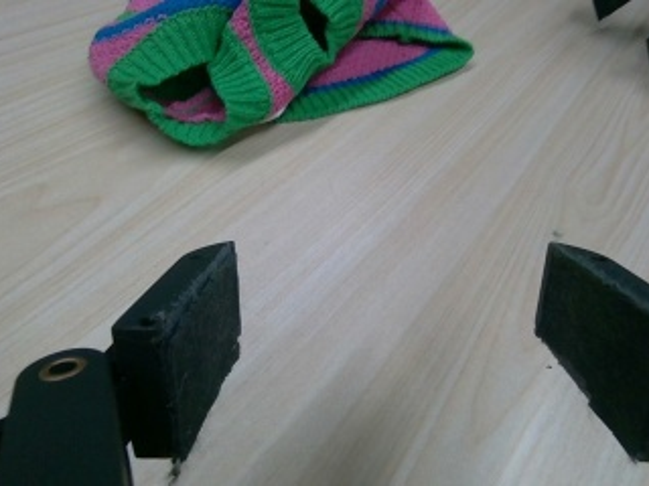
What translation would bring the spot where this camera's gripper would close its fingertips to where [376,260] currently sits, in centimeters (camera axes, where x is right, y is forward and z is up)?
(0.5, 6.4, 0.1)

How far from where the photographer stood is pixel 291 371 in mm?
147

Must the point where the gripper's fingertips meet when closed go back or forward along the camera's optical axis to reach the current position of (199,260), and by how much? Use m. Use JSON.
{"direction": "back", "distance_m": 0.022}

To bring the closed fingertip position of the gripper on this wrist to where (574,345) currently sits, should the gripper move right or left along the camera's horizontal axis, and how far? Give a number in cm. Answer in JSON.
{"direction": "right", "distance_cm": 3.4}

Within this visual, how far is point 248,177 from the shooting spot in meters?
0.199

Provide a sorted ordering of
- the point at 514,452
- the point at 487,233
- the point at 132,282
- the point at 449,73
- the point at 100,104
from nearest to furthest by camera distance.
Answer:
the point at 514,452
the point at 132,282
the point at 487,233
the point at 100,104
the point at 449,73

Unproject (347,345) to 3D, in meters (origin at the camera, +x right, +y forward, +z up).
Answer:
(0.008, 0.154, -0.036)

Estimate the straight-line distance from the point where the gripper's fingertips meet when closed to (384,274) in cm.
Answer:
6.1

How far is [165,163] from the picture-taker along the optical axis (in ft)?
0.658

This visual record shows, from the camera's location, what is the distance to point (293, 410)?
5.51 inches

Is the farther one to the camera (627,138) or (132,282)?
(627,138)

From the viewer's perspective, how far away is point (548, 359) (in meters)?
0.156

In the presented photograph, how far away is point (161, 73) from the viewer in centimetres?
20.1

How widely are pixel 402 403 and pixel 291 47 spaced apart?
0.544ft

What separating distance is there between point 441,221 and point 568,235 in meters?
0.059

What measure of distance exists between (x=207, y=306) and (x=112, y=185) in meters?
0.132

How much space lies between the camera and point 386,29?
273 millimetres

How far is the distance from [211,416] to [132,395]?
7.4 cm

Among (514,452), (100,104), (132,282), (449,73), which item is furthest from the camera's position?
(449,73)

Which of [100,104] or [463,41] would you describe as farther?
[463,41]

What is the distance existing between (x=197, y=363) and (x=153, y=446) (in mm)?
14

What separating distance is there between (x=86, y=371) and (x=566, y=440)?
0.470ft

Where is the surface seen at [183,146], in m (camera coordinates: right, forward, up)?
(-0.065, 0.207, 0.044)

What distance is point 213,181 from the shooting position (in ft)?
0.643

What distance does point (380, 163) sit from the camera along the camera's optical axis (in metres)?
0.212

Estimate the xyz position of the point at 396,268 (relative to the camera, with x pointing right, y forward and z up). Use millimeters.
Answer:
(29, 175, -10)

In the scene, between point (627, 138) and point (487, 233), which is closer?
point (487, 233)
